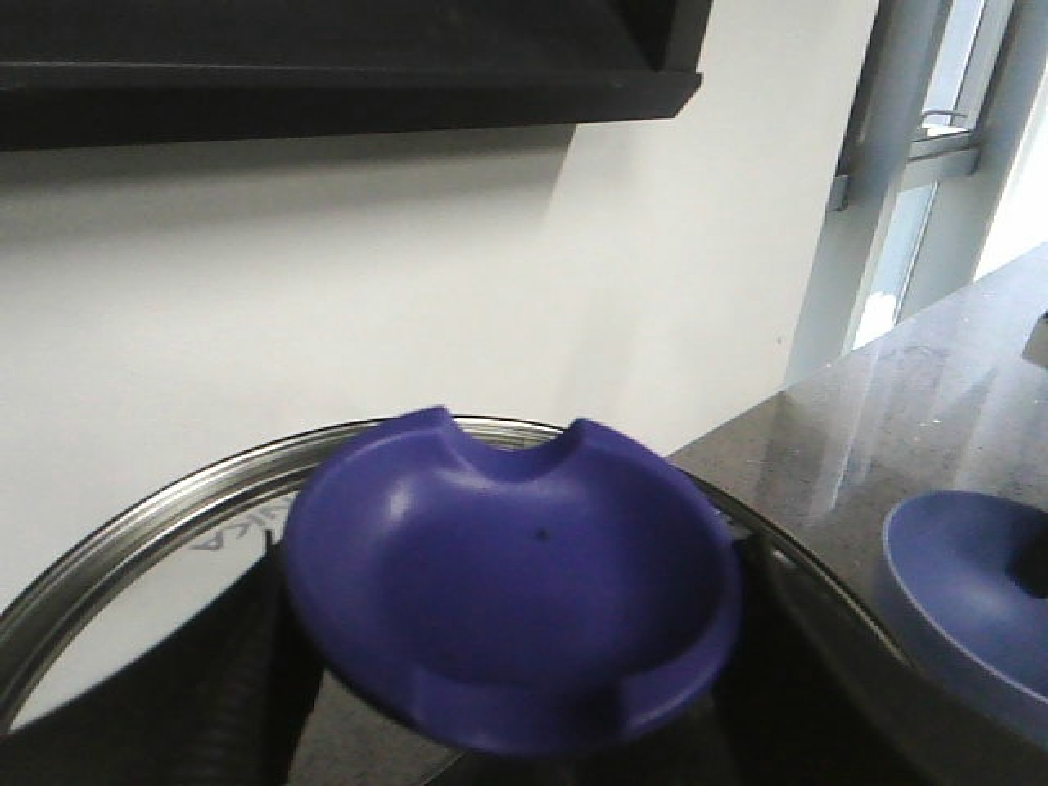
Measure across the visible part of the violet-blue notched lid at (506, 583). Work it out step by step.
Actual span ≈ 5.5 cm
Opposite edges: (286, 566), (738, 602)
Apparent span = √((738 - 286)² + (602 - 566)²) = 453 px
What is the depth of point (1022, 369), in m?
0.931
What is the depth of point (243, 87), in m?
0.240
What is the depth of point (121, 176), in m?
0.291
